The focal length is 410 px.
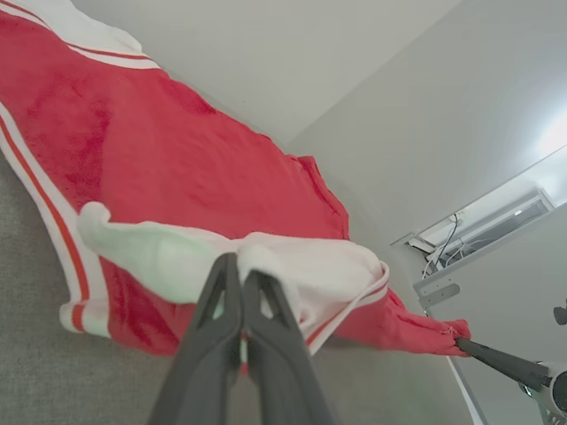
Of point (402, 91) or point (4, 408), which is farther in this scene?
point (402, 91)

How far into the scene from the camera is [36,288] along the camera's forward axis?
0.600 ft

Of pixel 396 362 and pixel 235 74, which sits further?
pixel 235 74

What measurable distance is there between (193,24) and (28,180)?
0.439 metres

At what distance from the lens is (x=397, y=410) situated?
402 mm

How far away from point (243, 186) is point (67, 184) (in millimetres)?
184

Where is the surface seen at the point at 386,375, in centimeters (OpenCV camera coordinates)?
(10.1, 16.0, 41.5)

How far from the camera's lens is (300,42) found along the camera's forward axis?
2.173 feet

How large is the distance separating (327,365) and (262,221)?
0.132 m

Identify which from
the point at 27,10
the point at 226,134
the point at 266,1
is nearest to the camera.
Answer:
the point at 27,10

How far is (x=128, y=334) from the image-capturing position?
0.191 metres

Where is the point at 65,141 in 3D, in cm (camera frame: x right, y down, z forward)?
(-12.9, -4.2, 23.0)

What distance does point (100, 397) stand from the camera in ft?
0.606

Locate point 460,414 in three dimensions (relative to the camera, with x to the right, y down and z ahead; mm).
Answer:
(218, 250, 526)

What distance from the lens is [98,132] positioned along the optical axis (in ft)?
0.842

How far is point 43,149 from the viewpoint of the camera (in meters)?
0.217

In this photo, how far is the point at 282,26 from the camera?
621 millimetres

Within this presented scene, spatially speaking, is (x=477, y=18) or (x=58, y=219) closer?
(x=58, y=219)

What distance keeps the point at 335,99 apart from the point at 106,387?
2.371 ft

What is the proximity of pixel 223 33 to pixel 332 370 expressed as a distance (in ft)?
1.601

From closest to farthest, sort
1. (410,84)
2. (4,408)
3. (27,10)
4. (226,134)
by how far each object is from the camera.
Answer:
(4,408) < (27,10) < (226,134) < (410,84)

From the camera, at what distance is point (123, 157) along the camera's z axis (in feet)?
0.856

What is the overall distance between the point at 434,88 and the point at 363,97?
13.7cm
